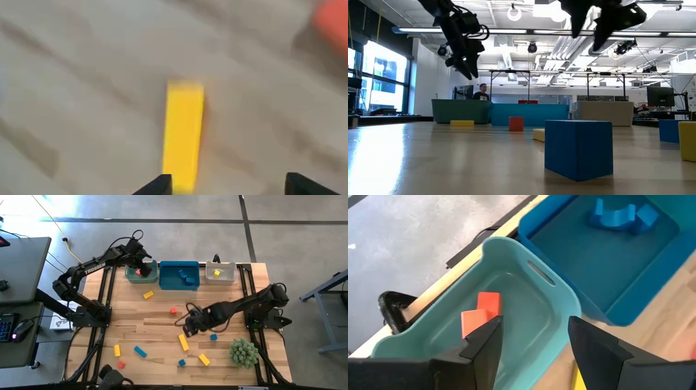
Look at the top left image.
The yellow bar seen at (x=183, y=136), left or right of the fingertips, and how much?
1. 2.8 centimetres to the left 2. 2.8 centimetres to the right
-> 1. 2.8 centimetres to the left
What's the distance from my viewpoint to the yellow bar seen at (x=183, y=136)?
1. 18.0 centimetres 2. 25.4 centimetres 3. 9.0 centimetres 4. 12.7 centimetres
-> 2. 25.4 centimetres
